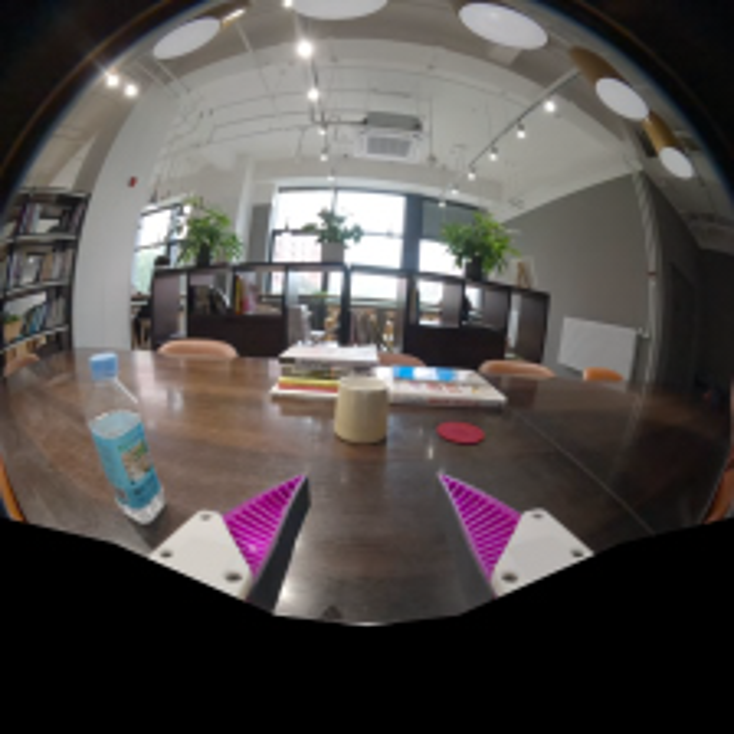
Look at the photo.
Q1. The small cream-coloured cylindrical cup at (362, 407) or the surface at (502, 493): which one is nearer the camera?
A1. surface at (502, 493)

Q2. The small flat red disc at (460, 434) or the surface at (437, 561): which one is nearer the camera?
A2. surface at (437, 561)

Q3. The dark wooden table at (591, 444) or the surface at (211, 253): which one is nearer the camera?
A3. dark wooden table at (591, 444)

Q4. The surface at (299, 139) or the surface at (309, 178): which one is nearer the camera?
A4. surface at (299, 139)

Q5. Please compute the straight-line distance between the small cream-coloured cylindrical cup at (362, 407) and the dark wooden table at (591, 444). [millimetres] Digits only.
A5. 470

Q6. Please tell me the depth of the surface at (516, 227) as seen from the camera. [millimetres] Digits only.
A6. 4988

